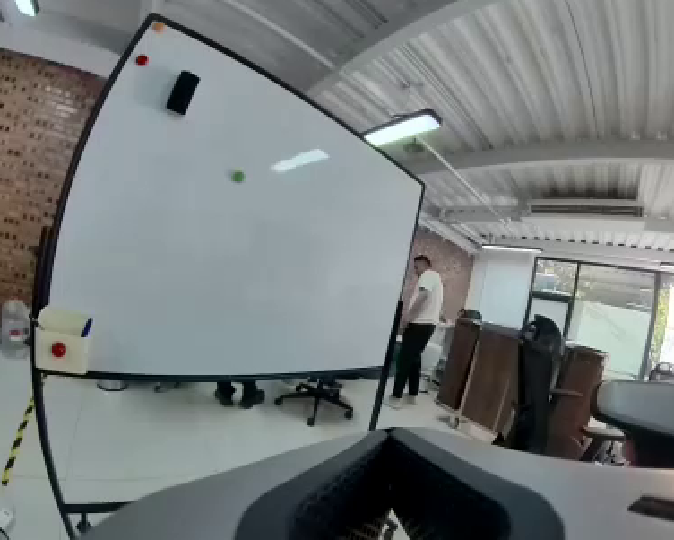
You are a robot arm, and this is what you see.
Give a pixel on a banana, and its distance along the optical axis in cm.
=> This image doesn't seem to have a banana in it.
How far into the scene is the magnet at 239,174, counting from the camera? Reply in plain English.
=> Maybe 76 centimetres.
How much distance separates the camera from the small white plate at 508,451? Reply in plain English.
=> I don't see a small white plate.
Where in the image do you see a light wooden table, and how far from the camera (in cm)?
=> I don't see the light wooden table anywhere in the frame.
How far does the camera sit from the surface at 156,212? Reply in plain English.
=> It's about 64 centimetres away.
